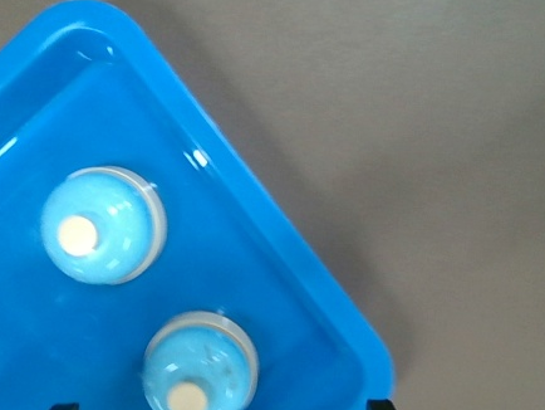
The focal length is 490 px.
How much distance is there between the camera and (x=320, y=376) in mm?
274

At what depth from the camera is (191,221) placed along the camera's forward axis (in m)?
0.268

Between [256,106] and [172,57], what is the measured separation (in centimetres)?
5.1

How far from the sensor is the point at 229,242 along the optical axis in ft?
0.880

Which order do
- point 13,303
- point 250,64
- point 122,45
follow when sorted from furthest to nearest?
point 13,303 → point 250,64 → point 122,45

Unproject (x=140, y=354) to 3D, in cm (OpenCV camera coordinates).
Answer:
(-7.8, 8.8, 27.9)

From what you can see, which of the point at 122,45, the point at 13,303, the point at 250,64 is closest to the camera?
the point at 122,45

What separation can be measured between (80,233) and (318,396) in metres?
0.158

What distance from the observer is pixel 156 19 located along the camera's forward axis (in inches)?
10.10

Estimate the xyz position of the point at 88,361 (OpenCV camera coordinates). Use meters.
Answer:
(-0.110, 0.094, 0.281)

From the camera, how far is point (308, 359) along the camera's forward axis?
0.904 ft

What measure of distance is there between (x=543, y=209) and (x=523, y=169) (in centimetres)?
2.4

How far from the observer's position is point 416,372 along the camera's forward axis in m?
0.275

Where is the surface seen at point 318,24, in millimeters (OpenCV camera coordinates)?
(23, -92, 254)

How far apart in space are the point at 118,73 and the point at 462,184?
19.1 cm

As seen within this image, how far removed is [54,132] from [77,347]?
125 mm

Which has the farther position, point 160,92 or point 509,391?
point 509,391

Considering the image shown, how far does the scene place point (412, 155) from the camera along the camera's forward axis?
26.0 centimetres

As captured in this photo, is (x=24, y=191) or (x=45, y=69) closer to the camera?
(x=45, y=69)

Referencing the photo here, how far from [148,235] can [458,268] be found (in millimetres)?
167

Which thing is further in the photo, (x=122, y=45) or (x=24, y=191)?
(x=24, y=191)

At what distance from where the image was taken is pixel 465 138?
0.258 meters

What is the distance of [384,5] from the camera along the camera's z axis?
0.252 metres
